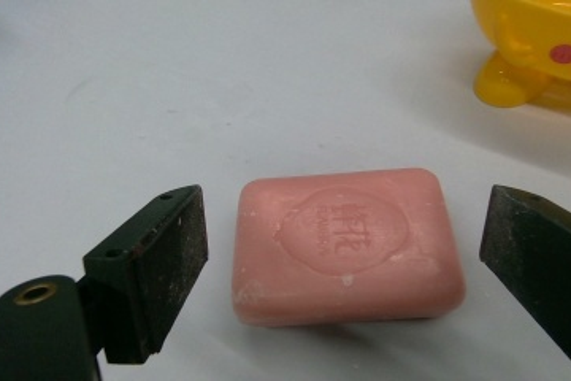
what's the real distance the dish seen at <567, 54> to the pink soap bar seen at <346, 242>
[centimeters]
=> About 11.7 centimeters.
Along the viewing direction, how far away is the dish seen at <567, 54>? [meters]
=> About 0.137 meters.
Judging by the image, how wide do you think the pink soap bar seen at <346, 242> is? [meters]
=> About 0.052 meters.
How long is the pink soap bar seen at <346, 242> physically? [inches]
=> About 3.0 inches.
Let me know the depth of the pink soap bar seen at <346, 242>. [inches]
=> About 4.6 inches.
